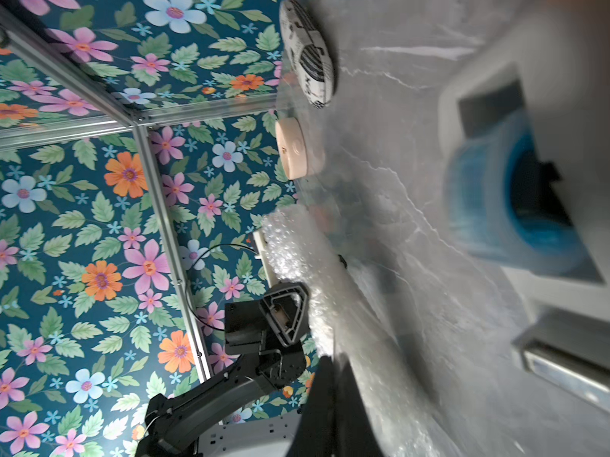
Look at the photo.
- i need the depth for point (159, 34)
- 46.3 centimeters
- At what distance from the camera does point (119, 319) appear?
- 80.5 centimeters
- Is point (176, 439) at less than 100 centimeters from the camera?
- yes
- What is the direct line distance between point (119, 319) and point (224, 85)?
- 69.8 centimeters
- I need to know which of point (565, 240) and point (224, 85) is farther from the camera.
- point (224, 85)
